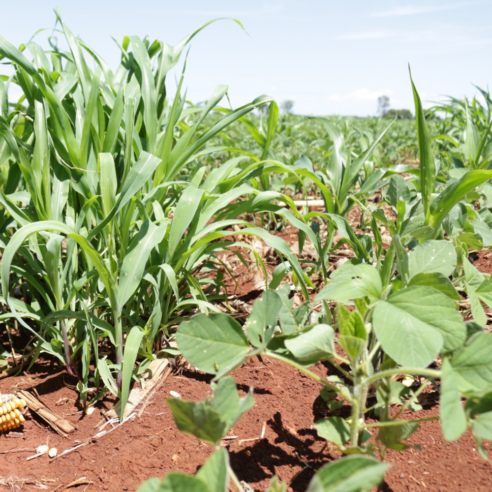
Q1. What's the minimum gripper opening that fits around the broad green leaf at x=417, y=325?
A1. 2.7 in

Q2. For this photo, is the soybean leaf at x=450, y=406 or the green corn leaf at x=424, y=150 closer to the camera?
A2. the soybean leaf

